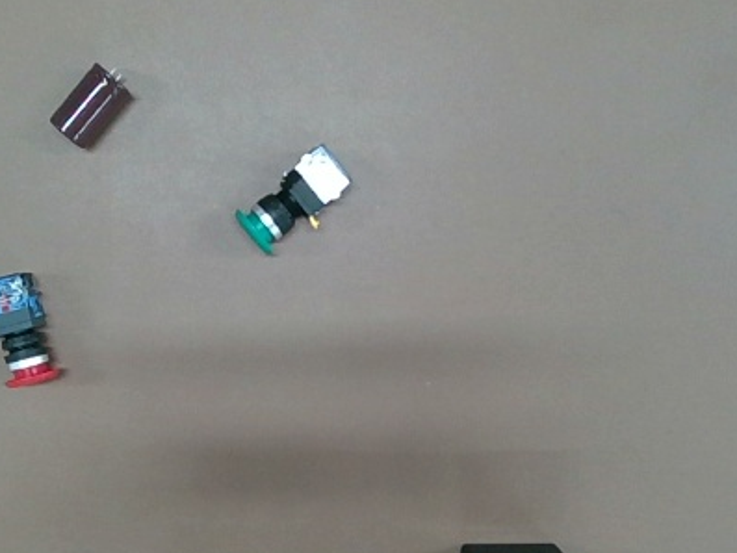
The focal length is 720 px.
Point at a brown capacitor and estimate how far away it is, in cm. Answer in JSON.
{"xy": [101, 97], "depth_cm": 48.0}
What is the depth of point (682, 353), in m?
0.533
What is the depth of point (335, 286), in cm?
52.5
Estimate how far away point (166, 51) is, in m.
0.497
